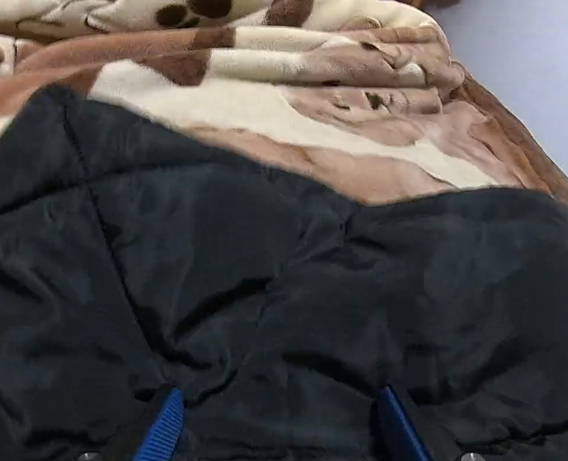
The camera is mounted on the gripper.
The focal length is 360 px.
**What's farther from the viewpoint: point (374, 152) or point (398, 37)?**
point (398, 37)

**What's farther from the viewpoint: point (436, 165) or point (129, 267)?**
point (436, 165)

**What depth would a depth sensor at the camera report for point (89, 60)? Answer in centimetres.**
39.6

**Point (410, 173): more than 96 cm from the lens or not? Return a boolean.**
False

